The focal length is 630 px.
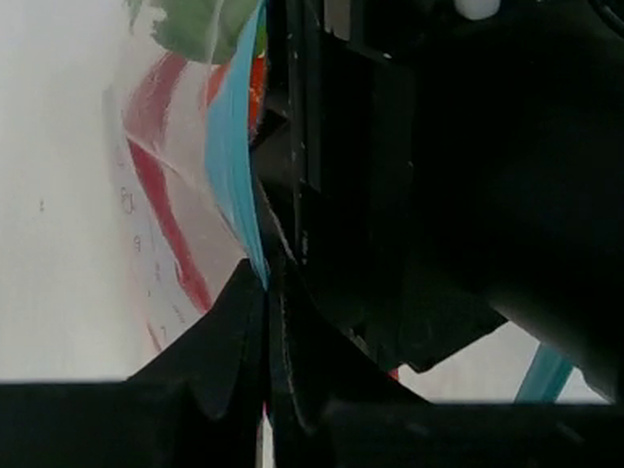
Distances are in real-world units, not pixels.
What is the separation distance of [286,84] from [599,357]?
2.88 inches

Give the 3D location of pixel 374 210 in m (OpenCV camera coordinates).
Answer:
(0.011, -0.004, 0.118)

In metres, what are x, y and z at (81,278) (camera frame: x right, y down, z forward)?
(-0.117, 0.022, 0.313)

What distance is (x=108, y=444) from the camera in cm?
3.2

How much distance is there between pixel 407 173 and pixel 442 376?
25.1 centimetres

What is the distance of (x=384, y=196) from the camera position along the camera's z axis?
0.12 meters

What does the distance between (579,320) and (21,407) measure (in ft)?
0.29

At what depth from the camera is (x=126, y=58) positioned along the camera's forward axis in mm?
339

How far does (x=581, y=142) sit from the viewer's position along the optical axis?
99 millimetres

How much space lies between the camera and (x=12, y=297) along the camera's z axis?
1.001 feet

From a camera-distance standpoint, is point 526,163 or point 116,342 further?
point 116,342

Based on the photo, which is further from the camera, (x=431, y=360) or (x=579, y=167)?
(x=431, y=360)

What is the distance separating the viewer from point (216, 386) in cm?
7.7

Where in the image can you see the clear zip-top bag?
(168,228)

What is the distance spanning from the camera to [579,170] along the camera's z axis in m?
0.10

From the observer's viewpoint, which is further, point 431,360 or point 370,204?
point 431,360

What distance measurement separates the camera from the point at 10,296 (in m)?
0.30

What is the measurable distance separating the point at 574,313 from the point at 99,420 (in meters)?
0.09
